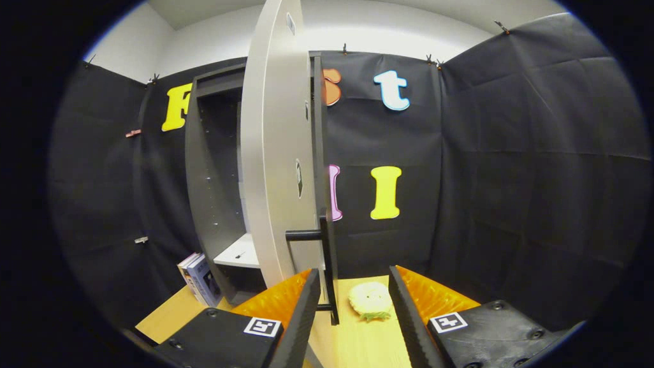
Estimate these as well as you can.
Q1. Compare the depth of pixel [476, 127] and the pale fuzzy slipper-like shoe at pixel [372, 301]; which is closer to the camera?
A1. pale fuzzy slipper-like shoe at pixel [372, 301]

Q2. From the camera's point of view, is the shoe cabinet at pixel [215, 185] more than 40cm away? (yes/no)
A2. yes

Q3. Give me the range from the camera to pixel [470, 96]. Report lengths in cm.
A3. 74.2

